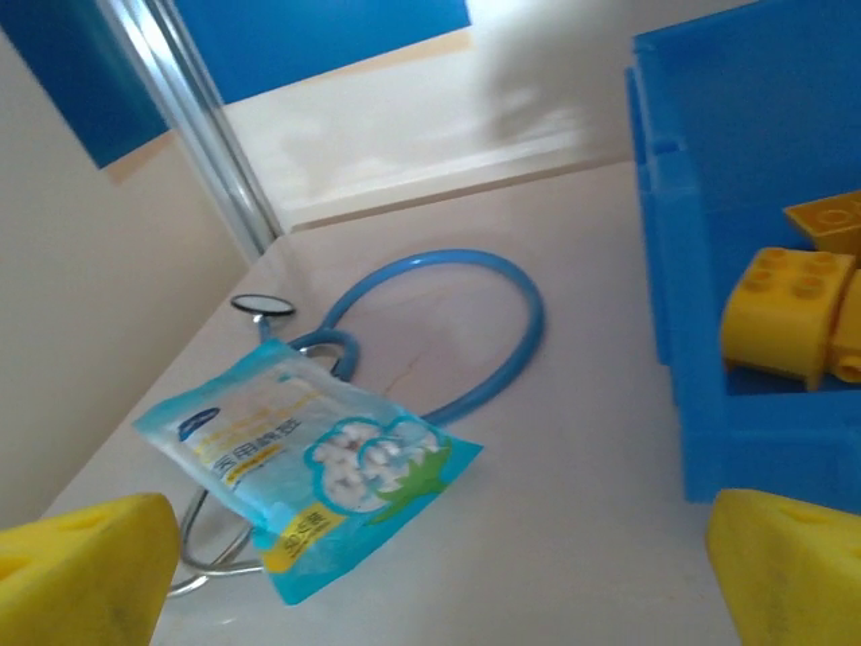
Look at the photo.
Along the gripper's pointing direction, the blue stethoscope at (261, 306) lies ahead of the fingertips by 10.9in.
Along the gripper's pointing direction, the yellow brick at (784, 302) lies ahead of the fingertips by 4.3in.
In the photo, the yellow brick at (784, 302) is found to the right of the gripper.
